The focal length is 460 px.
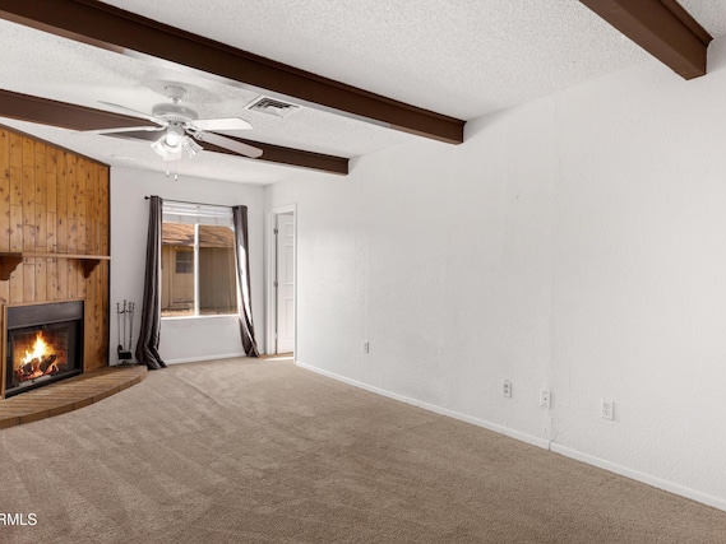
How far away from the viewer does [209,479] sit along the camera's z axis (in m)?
2.79

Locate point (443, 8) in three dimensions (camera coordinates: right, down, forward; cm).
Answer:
(39, -128, 225)

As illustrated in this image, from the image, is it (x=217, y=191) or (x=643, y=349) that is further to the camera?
(x=217, y=191)

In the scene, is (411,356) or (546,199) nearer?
(546,199)

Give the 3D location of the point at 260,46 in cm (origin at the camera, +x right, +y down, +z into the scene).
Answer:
(-58, -128, 263)

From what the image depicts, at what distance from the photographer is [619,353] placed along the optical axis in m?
2.98

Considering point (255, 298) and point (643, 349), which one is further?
point (255, 298)

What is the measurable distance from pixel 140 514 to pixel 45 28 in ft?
7.98

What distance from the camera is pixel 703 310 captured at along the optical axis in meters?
2.63

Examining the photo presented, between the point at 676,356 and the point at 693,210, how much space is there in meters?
0.84

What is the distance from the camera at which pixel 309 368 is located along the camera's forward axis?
5887mm

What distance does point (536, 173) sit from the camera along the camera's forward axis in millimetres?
3432

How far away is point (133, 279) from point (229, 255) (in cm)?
138

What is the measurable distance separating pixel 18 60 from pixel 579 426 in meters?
4.26

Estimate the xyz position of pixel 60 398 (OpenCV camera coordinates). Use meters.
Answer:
(-2.79, 1.16, 4.22)

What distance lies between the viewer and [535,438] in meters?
3.41

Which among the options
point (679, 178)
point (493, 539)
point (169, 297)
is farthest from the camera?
point (169, 297)

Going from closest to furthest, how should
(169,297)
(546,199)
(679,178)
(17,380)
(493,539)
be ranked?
(493,539)
(679,178)
(546,199)
(17,380)
(169,297)

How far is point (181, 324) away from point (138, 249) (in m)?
1.13

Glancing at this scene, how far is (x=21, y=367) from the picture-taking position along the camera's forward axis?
447 centimetres

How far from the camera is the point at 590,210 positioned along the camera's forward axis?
312 centimetres

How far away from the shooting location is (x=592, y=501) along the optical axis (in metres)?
2.61

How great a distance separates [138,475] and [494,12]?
329 cm
